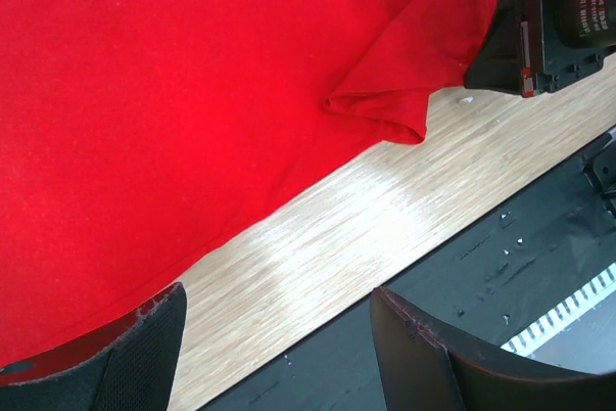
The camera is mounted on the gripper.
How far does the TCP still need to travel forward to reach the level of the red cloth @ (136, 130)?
19.3 cm

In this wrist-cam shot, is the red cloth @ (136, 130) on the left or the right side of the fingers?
Left

